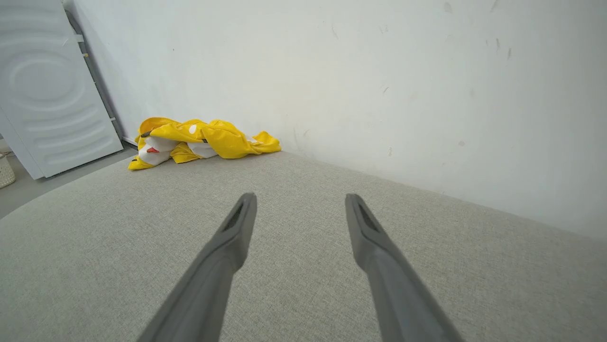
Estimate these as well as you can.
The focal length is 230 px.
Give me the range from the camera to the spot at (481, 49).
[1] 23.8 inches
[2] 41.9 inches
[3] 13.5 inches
3
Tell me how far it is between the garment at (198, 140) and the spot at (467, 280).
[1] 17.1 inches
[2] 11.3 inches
1
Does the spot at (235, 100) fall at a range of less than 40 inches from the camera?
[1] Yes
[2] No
1
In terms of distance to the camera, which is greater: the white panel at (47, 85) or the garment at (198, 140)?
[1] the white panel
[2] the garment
1
